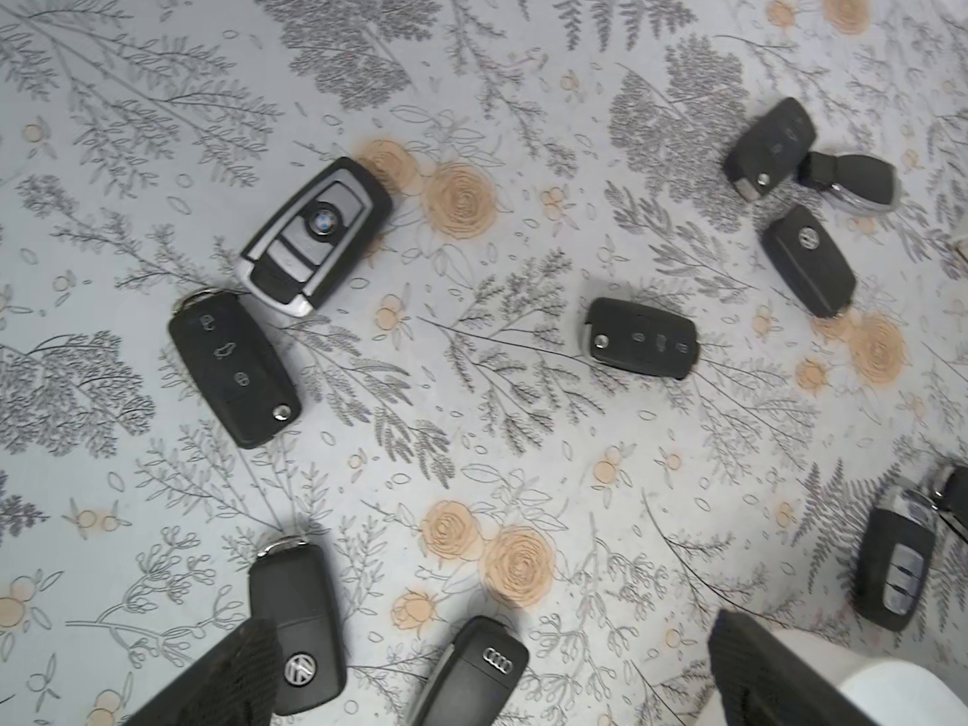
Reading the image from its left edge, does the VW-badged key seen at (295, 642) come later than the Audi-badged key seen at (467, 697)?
No.
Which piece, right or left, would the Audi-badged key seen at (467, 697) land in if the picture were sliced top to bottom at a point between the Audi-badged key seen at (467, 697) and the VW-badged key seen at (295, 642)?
Right.
